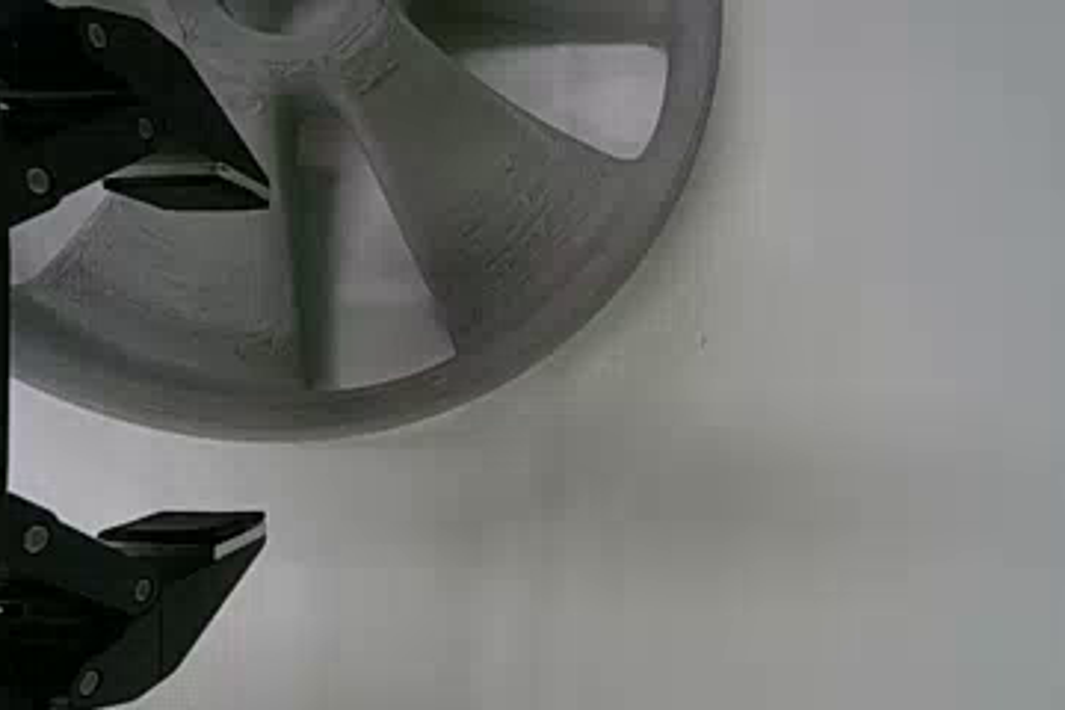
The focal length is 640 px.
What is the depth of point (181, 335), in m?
0.212
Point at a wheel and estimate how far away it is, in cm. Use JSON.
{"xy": [178, 332], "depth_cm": 21.2}
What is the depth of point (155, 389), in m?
0.194
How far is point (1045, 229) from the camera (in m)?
0.286
